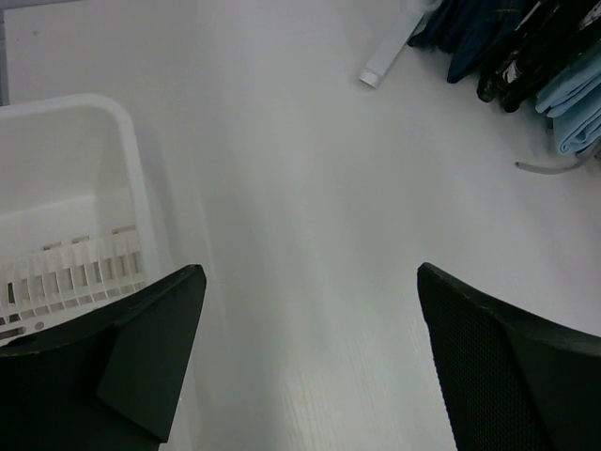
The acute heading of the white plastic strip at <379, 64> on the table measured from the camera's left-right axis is 58°.
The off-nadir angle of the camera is 16°.
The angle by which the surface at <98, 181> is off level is 82°.
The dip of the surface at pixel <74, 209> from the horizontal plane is 4°.
